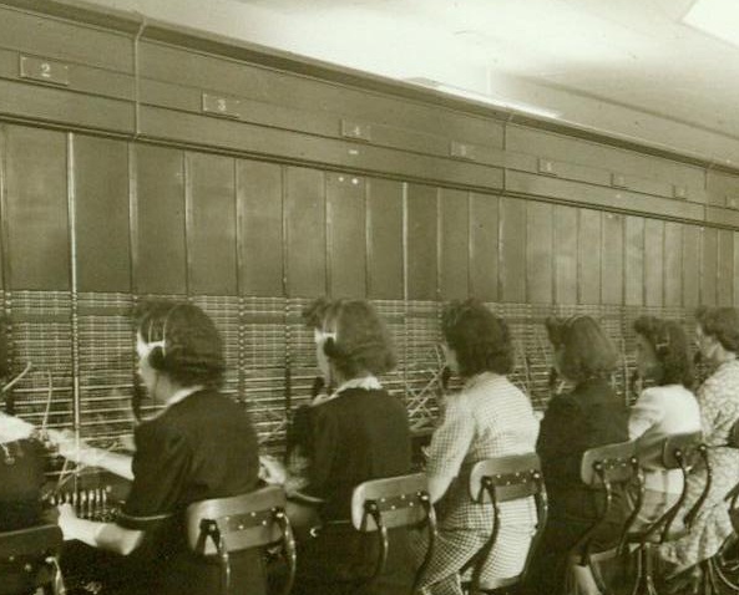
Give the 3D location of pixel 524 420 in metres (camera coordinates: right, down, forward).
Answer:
(0.49, 0.39, 4.02)

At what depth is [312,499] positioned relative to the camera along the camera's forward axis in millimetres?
3522

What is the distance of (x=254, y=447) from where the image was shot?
325 centimetres

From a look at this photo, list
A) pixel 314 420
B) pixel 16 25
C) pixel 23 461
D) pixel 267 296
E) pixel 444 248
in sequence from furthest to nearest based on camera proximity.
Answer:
pixel 444 248
pixel 267 296
pixel 16 25
pixel 314 420
pixel 23 461

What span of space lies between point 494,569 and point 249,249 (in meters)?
2.10

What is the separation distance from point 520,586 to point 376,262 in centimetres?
232

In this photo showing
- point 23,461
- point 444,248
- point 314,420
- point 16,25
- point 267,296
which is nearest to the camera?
point 23,461

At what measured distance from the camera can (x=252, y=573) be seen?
308 centimetres

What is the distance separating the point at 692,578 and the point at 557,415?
1.25m

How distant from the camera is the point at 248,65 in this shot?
17.9 feet

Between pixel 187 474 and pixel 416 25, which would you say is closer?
pixel 187 474

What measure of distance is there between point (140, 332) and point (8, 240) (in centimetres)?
110

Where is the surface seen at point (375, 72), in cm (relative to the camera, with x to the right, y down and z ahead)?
(4, -109, 641)

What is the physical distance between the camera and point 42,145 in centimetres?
459

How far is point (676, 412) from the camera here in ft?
16.0

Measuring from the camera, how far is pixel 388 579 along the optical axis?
11.1ft

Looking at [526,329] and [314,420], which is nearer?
[314,420]

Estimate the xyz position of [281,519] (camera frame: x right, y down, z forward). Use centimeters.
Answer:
(-21, 52, 299)

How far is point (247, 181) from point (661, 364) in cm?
186

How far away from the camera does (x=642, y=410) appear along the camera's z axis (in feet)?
16.1

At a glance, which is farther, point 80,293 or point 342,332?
point 80,293

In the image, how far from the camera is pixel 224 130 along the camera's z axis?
5308 mm

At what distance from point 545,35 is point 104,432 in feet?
11.1
